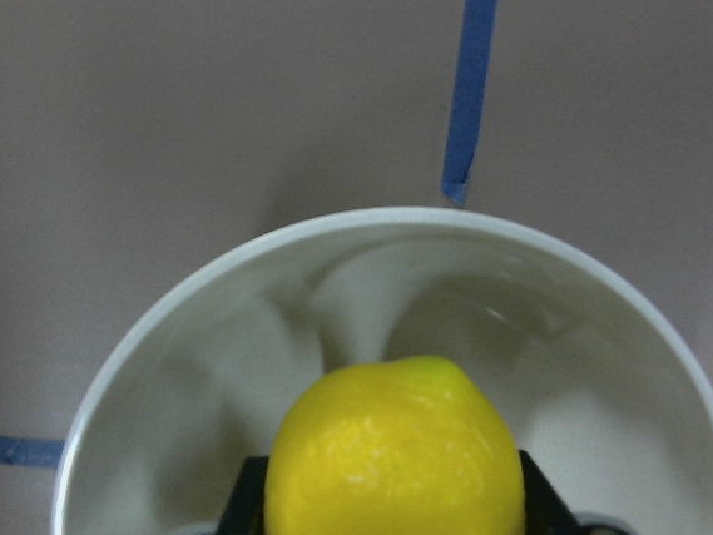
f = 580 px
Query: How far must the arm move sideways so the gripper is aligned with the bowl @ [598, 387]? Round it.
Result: 7 cm right.
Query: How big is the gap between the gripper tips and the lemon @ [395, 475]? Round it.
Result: Roughly 4 cm.
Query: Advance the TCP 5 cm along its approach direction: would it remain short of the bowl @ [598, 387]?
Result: Nope.
